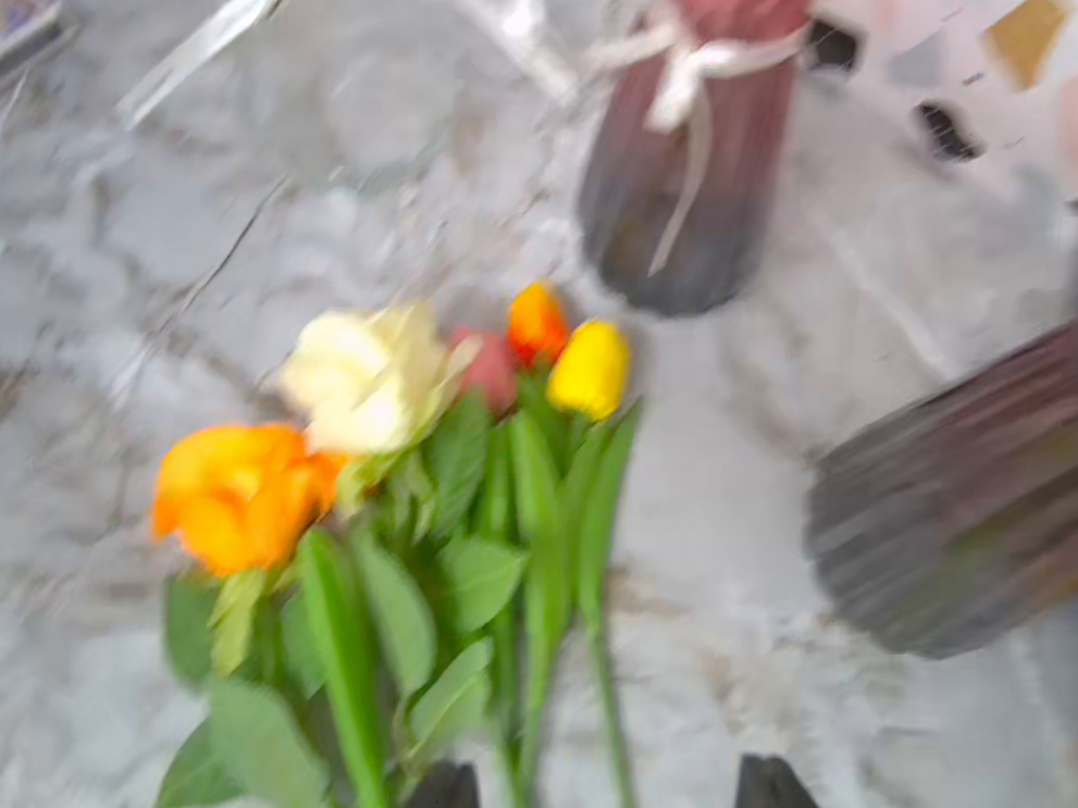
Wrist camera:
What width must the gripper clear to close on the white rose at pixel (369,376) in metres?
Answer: 0.061 m, roughly.
